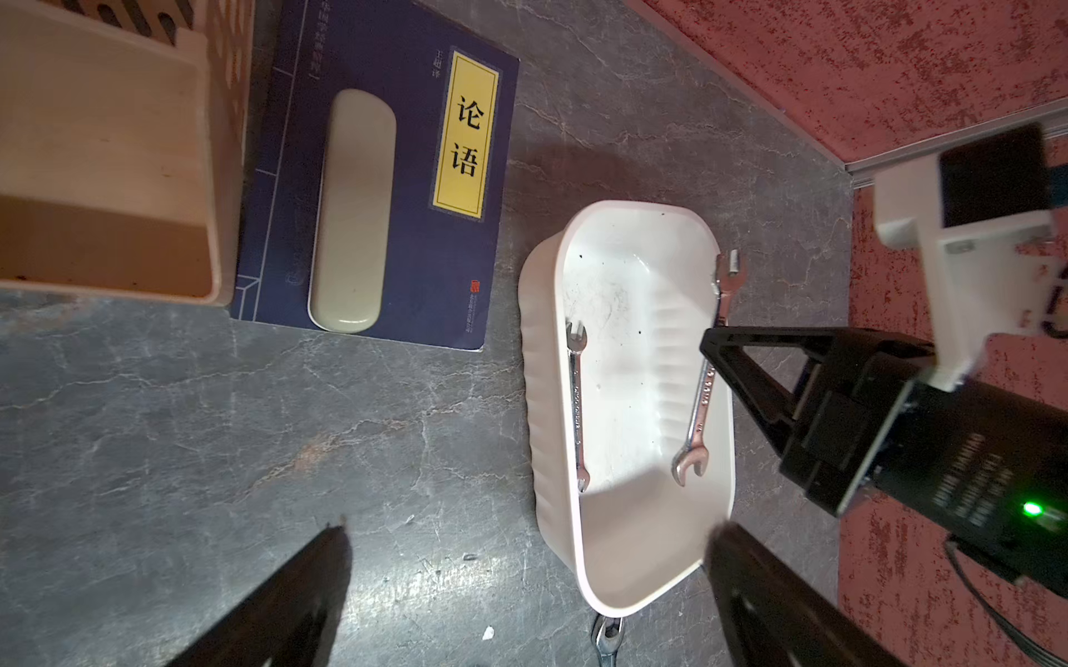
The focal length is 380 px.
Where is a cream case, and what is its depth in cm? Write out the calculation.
Location: (352, 207)
Edge pixels: (341, 333), (367, 93)
Size in pixels = √((367 − 341)² + (333 − 93)²) = 241 px
Real size ≈ 10.6 cm
Depth = focal length × real size / size in pixels = 380 × 10.6 / 241 = 16.7 cm
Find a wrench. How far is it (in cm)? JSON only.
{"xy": [702, 398], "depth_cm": 26.9}
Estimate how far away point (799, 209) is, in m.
0.50
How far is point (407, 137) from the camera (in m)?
0.22
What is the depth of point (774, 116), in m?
0.47
